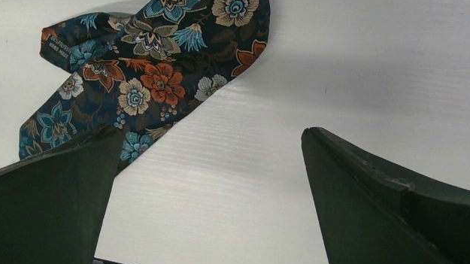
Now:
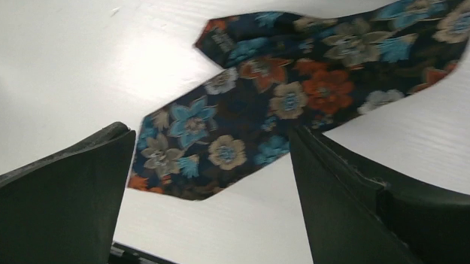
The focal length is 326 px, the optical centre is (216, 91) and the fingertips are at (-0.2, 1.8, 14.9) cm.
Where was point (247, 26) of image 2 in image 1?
[76, 30]
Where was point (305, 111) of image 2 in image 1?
[150, 105]
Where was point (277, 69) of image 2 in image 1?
[113, 68]
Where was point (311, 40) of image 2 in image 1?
[113, 42]
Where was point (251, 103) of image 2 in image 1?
[102, 103]
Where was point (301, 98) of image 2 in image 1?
[144, 92]
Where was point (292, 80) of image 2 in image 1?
[130, 77]
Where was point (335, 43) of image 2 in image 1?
[135, 41]
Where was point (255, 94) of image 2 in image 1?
[104, 94]
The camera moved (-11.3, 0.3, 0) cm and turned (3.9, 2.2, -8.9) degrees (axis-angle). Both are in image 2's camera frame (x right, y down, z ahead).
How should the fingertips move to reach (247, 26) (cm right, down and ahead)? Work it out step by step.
Same point in image 1: (76, 30)
Lens distortion: small
Corrected for the turn = (76, 30) rotated by (-3.9, -2.2, 8.9) degrees = (72, 30)
Shift in x = 72 - 247 = -175 px
Pixels from centre = 72 - 216 = -144 px
Depth = (focal length · move right - pixels from centre · move ahead) / shift = (326 · (-11.3) - (-144) · 0) / (-175) = (-3683.8 - 0) / (-175) = -3683.8 / (-175) = 21.1 cm
Right of the camera = (x - centre x) · depth / focal length = (247 - 216) · 21.1 / 326 = 2.0 cm
Down from the camera = (y - centre y) · depth / focal length = (26 - 91) · 21.1 / 326 = -4.2 cm
From the fingertips = (right, down, depth) - fingertips = (2.0, -4.2, 21.1) - (-0.2, 1.8, 14.9) = (2.2, -6.0, 6.2) cm
Between the fingers? no
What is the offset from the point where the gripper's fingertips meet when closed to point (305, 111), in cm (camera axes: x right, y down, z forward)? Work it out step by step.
Same point in image 1: (150, 105)
Lens distortion: small
Corrected for the turn = (150, 105) rotated by (-3.9, -2.2, 8.9) degrees = (133, 116)
Shift in x = 133 - 305 = -172 px
Pixels from centre = 133 - 216 = -83 px
Depth = (focal length · move right - pixels from centre · move ahead) / shift = (326 · (-11.3) - (-83) · 0) / (-172) = (-3683.8 - 0) / (-172) = -3683.8 / (-172) = 21.4 cm
Right of the camera = (x - centre x) · depth / focal length = (305 - 216) · 21.4 / 326 = 5.8 cm
Down from the camera = (y - centre y) · depth / focal length = (111 - 91) · 21.4 / 326 = 1.3 cm
From the fingertips = (right, down, depth) - fingertips = (5.8, 1.3, 21.4) - (-0.2, 1.8, 14.9) = (6.0, -0.5, 6.5) cm
Between the fingers? no
